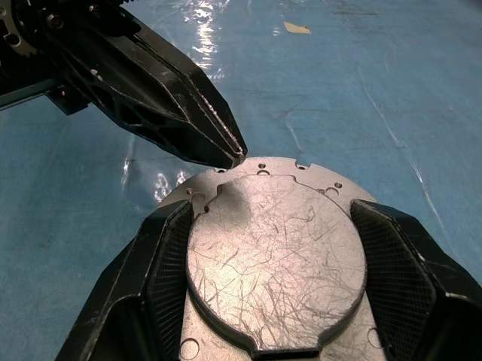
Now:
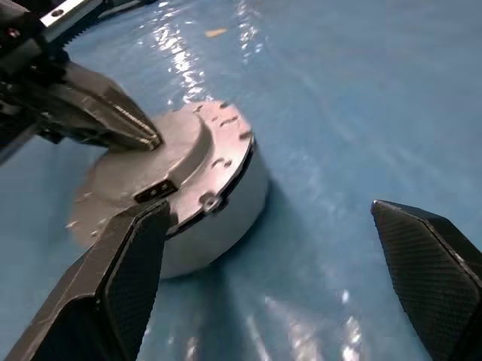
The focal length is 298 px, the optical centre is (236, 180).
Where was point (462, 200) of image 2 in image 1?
out of view
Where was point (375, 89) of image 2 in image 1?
out of view
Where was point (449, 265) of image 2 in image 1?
on the gripper
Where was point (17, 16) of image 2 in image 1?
out of view
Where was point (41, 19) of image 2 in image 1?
out of view
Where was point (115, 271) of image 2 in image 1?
on the gripper
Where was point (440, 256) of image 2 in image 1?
on the gripper
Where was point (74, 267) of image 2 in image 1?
on the gripper
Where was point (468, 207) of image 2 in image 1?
out of view
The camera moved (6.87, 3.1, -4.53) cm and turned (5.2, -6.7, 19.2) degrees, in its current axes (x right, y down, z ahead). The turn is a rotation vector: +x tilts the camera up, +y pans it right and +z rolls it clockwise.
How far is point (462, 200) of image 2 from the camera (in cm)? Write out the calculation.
In image 1: out of view, so can't triangulate
Depth by eye ≈ 12.4 cm
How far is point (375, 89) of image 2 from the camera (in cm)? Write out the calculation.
In image 1: out of view, so can't triangulate
Depth by eye ≈ 19.4 cm
